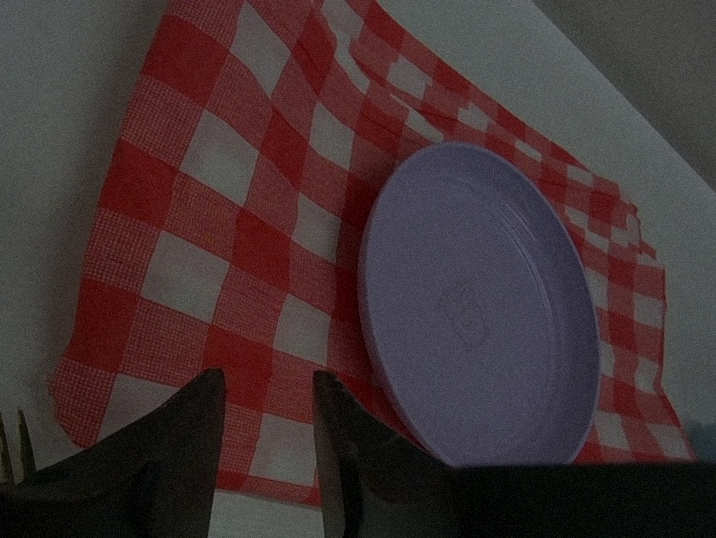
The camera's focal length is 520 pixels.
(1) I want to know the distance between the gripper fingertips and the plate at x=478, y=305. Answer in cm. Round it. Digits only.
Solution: 21
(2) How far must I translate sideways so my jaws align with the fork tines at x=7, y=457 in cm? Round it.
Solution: left by 9
